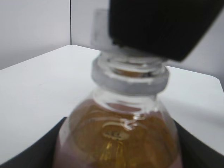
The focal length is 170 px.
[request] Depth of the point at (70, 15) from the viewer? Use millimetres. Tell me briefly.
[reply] The point at (70, 15) sits 705 mm from the camera.
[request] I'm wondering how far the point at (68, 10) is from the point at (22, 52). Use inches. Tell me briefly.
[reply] The point at (68, 10) lies at a distance from the point at (22, 52) of about 9.7 in.
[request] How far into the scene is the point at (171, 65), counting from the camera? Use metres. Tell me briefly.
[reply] The point at (171, 65) appears at a camera distance of 0.643 m.
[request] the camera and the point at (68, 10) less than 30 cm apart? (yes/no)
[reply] no
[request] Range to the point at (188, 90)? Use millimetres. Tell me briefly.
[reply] The point at (188, 90) sits 465 mm from the camera.
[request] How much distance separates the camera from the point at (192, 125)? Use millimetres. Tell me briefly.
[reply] Looking through the camera, the point at (192, 125) is about 341 mm away.
